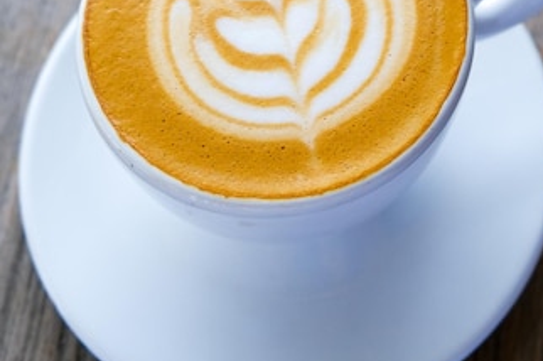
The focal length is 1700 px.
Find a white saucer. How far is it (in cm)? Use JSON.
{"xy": [294, 290], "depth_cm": 45.8}
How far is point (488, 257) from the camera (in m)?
0.463
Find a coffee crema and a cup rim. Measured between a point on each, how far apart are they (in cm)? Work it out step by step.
Coffee crema: at (275, 27), depth ≈ 43.3 cm
Cup rim: at (275, 203), depth ≈ 41.1 cm
Offset across the image ≈ 4.3 cm
Depth offset = 43.3 - 41.1 = 2.2 cm
Straight-line distance = sqrt(offset across the image^2 + depth offset^2) = sqrt(4.3^2 + 2.2^2) = 4.8 cm
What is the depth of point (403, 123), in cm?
42.3
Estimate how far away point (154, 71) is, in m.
0.428
